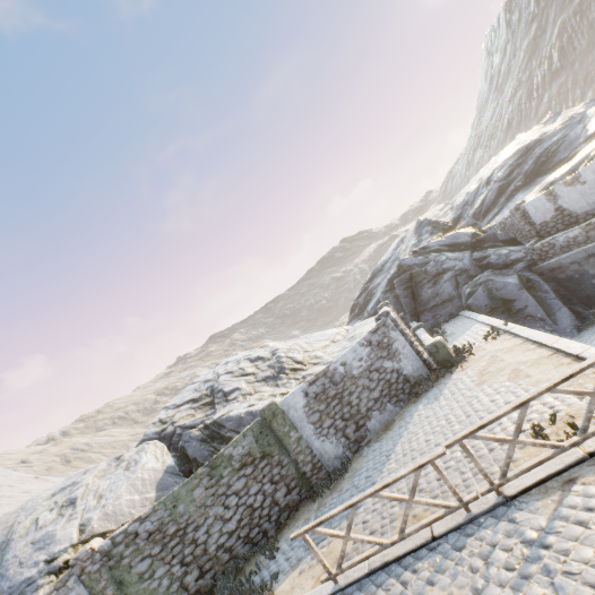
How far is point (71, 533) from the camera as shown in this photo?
10856 mm

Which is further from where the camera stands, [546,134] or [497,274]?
[546,134]

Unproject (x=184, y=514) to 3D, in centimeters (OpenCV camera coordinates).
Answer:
(-330, 639, 1025)

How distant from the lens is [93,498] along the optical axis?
12.4 metres

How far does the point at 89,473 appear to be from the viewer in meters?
15.0

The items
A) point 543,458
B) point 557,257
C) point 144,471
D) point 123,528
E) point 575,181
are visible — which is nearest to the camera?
point 543,458

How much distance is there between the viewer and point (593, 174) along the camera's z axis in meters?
15.6

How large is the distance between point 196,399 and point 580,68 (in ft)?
351

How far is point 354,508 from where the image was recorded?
649 cm

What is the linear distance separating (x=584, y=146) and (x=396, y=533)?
94.8ft

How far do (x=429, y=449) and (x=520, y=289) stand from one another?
1310cm

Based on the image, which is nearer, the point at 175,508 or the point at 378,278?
the point at 175,508

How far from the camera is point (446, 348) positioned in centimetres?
1356

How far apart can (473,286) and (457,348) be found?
6840mm

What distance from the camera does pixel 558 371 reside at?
330 inches

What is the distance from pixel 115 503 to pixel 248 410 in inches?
212

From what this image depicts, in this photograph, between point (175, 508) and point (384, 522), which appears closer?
point (384, 522)

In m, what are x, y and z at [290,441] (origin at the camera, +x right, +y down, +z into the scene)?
(-0.24, 4.75, 11.54)

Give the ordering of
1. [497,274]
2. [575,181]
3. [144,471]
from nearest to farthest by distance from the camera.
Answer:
[144,471], [575,181], [497,274]

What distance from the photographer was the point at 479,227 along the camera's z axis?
24.0 m

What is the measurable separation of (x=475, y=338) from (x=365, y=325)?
32.2 feet

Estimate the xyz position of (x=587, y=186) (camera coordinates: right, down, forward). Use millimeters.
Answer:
(12676, -4793, 16054)

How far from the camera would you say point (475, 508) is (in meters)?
6.03
